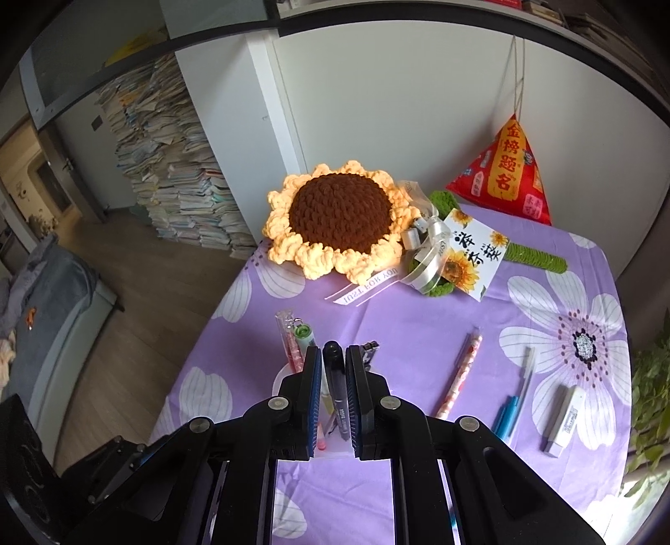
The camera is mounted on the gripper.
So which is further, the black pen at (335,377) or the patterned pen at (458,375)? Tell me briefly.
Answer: It would be the patterned pen.
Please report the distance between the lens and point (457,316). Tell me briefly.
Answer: Around 25.9cm.
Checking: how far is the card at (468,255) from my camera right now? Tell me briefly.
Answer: I'd estimate 27.1cm.
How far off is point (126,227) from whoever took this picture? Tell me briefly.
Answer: Point (126,227) sits about 167.3cm away.
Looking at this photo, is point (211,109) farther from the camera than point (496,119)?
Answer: Yes
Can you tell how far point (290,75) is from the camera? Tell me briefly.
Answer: Around 43.4cm.
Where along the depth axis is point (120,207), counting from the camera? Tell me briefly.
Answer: About 193.9cm.
